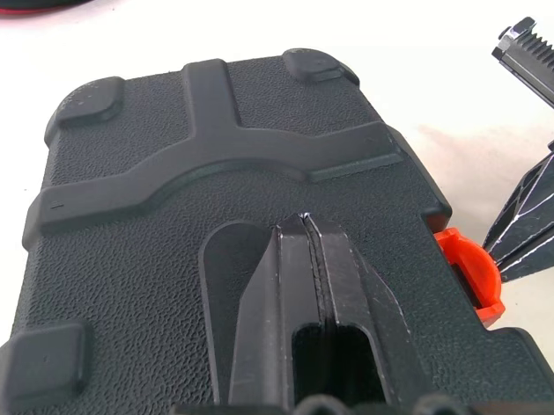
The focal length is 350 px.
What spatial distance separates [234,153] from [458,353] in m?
0.089

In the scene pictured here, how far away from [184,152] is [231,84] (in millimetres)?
47

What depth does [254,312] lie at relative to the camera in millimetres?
63

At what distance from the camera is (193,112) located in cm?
13.7

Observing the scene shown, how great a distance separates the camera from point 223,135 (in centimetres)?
12.8

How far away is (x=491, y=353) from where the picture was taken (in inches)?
3.52

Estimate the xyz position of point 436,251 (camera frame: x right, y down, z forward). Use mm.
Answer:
(49, 14, 108)

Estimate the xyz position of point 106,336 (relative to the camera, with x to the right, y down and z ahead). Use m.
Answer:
(-0.044, 0.033, 0.090)

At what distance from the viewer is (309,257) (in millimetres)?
70

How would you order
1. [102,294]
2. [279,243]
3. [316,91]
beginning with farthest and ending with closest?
1. [316,91]
2. [102,294]
3. [279,243]

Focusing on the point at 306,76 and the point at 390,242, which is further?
the point at 306,76

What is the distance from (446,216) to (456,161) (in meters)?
0.091

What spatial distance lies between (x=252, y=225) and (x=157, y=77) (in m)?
0.094

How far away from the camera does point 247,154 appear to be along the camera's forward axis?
121 mm

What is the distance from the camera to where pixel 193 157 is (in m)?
0.120

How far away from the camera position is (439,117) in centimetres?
21.5

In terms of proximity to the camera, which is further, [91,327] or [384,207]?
[384,207]

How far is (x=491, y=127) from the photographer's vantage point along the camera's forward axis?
0.208 m

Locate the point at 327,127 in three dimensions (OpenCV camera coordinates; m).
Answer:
(0.019, -0.031, 0.135)

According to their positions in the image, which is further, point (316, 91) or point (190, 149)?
point (316, 91)

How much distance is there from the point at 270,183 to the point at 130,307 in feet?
0.185

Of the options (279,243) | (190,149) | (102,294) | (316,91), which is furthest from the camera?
(316,91)
